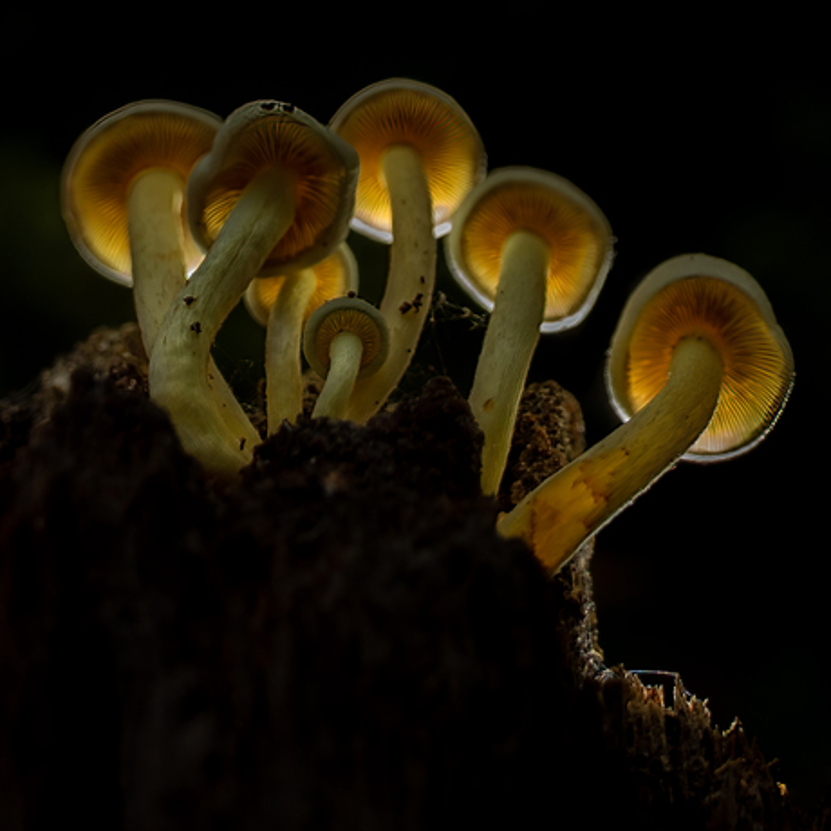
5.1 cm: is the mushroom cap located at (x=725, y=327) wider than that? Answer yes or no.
No
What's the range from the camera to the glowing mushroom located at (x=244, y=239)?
15.0 cm
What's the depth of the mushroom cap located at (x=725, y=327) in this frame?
15.4 cm
